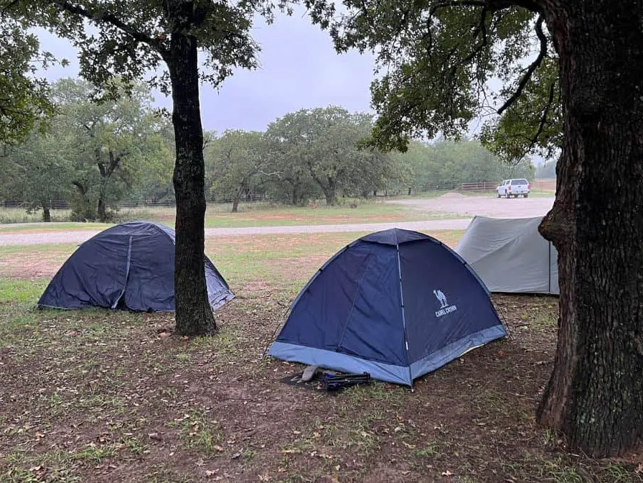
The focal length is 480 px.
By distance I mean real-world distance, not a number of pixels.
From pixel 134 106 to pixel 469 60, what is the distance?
29.3 meters

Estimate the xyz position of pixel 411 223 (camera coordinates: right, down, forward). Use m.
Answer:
(4.75, -0.93, 25.21)

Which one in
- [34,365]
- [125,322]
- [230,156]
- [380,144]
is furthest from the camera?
[230,156]

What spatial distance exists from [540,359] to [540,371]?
41 centimetres

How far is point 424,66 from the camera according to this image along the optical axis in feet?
24.3

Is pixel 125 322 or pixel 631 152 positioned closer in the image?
pixel 631 152

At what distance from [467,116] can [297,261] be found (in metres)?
6.73

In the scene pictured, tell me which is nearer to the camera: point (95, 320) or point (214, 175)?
point (95, 320)

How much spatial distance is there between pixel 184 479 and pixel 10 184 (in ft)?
116

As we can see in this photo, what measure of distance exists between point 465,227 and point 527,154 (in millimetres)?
12807

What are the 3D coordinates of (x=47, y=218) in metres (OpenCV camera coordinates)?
(-19.04, -1.62, 34.03)

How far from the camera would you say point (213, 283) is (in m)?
8.59

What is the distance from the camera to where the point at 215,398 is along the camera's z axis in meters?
4.41

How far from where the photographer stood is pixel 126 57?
692cm

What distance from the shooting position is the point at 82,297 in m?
7.95

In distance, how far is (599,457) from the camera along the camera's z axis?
306cm

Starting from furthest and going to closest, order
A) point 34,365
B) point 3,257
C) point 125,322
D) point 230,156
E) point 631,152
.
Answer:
point 230,156 > point 3,257 > point 125,322 > point 34,365 > point 631,152

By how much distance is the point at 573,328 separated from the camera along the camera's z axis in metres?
3.21

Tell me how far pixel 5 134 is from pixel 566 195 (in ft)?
33.1

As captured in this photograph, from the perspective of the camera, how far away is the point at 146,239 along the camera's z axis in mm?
7942

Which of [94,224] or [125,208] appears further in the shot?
[125,208]

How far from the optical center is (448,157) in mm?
67911

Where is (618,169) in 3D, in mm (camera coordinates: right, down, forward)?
(1854, -451, 2951)
